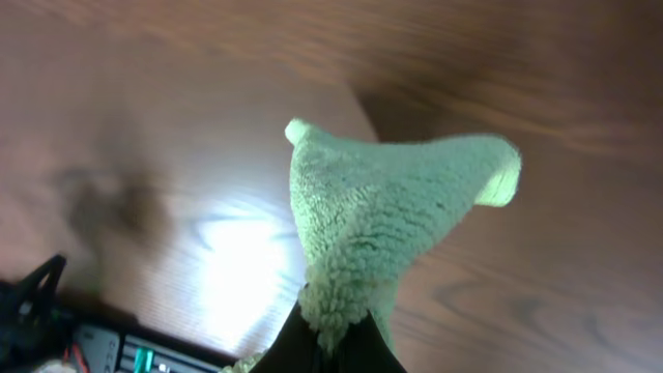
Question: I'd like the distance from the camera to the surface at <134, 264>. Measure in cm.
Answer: 45.8 cm

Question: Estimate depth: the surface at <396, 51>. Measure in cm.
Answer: 38.6 cm

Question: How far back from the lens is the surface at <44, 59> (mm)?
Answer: 440 mm

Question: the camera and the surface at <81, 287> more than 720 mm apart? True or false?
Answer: False

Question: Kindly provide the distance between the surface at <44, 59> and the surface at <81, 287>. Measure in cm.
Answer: 31.4 cm

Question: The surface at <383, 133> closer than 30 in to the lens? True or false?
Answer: True

